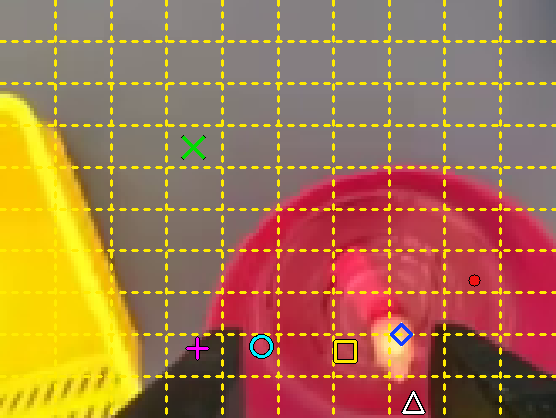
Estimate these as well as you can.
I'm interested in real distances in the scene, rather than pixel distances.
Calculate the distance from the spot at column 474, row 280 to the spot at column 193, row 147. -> 0.110 m
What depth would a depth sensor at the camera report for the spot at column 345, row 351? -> 0.289 m
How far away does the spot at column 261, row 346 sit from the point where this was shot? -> 0.288 m
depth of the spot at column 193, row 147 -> 0.280 m
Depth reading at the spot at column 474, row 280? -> 0.283 m
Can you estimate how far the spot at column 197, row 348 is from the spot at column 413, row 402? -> 0.212 m
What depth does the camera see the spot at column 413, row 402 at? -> 0.292 m
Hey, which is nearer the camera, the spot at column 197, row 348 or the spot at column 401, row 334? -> The spot at column 197, row 348
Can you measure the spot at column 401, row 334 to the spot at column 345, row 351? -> 0.024 m
